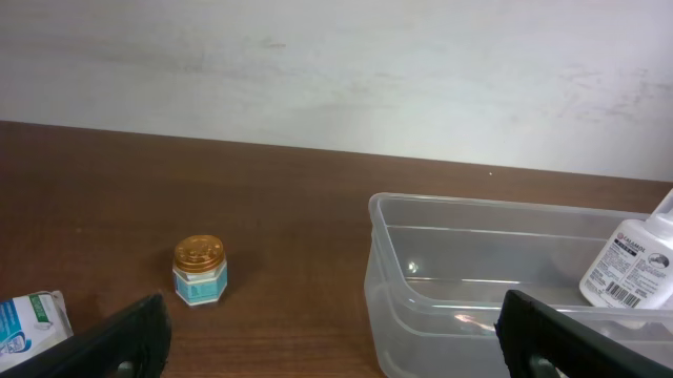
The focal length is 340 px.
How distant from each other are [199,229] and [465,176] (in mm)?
457

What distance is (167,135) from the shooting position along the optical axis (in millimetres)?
592

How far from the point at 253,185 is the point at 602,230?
0.419 m

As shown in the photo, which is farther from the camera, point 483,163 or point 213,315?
point 483,163

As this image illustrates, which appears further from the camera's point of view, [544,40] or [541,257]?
[544,40]

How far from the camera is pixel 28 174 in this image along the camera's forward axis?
432 mm

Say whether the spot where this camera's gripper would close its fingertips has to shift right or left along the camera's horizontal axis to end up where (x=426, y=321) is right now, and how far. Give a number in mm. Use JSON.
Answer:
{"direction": "right", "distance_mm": 59}

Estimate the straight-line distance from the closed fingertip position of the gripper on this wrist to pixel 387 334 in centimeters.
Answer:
19.4

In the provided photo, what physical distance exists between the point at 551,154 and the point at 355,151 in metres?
0.404

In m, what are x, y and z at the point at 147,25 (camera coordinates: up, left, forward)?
(0.248, 0.286, 0.510)

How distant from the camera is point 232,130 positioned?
1.979 feet

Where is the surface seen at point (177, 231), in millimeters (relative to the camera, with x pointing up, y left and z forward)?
(-46, 178, 378)

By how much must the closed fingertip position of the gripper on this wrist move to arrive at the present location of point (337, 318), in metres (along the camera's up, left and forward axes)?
(-0.082, 0.000, 0.211)

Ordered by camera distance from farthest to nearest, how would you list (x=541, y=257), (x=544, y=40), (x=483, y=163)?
(x=483, y=163) > (x=544, y=40) > (x=541, y=257)

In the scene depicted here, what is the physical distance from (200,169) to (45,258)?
0.223 meters

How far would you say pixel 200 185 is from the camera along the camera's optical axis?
1.536 ft

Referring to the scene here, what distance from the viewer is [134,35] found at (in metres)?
0.514

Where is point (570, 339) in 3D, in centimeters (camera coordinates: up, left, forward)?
(-3.0, -4.7, 6.8)

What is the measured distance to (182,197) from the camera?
1.434ft

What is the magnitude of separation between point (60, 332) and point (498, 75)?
2.200ft

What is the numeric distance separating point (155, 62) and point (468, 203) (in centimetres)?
51.1

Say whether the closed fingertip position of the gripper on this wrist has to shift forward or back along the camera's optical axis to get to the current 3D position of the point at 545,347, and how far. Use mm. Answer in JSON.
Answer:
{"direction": "back", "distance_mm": 20}

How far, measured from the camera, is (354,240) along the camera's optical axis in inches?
16.12

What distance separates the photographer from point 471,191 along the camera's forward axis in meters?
0.570

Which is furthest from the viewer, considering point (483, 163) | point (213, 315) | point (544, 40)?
point (483, 163)

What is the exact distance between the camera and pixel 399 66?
1.892 ft

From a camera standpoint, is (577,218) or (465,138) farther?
(465,138)
